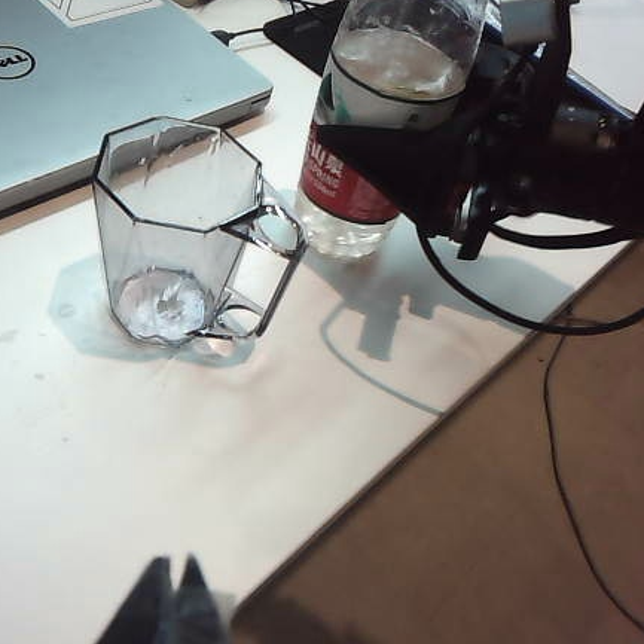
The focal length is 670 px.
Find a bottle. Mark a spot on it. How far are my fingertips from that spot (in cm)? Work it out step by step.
Where the fingertips would meet: pixel (174, 584), depth ≈ 9.5 cm
Bottle: pixel (403, 48), depth ≈ 33.1 cm
Ahead = object depth - fingertip depth = 33.1 - 9.5 = 23.6 cm
Right of the fingertips ≈ 8.9 cm
Down from the fingertips ≈ -16.8 cm
Total distance = sqrt(ahead^2 + right^2 + down^2) = sqrt(23.6^2 + 8.9^2 + (-16.8)^2) = 30.3 cm
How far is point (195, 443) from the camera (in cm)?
34.4
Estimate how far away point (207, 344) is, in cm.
38.3
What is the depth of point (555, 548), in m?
1.16
